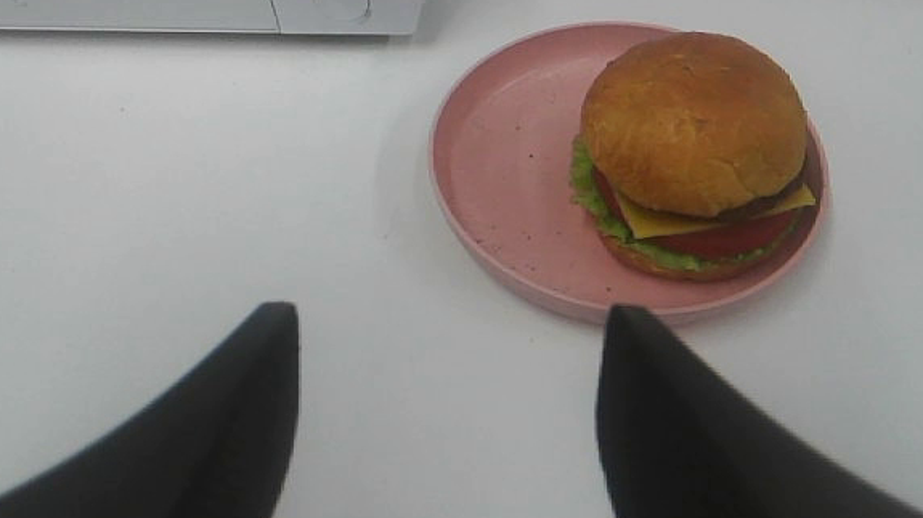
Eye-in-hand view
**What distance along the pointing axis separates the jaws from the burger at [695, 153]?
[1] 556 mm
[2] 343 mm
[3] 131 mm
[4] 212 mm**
4

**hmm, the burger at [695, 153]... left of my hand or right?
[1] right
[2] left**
1

